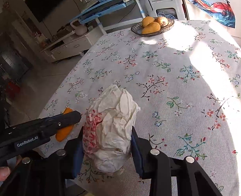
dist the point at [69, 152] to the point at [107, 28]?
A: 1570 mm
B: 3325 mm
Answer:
A
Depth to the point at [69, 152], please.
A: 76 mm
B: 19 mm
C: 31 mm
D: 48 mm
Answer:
A
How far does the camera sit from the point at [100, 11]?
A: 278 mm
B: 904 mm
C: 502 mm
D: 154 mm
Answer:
B
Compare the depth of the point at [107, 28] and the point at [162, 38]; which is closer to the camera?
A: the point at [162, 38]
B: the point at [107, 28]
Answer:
A
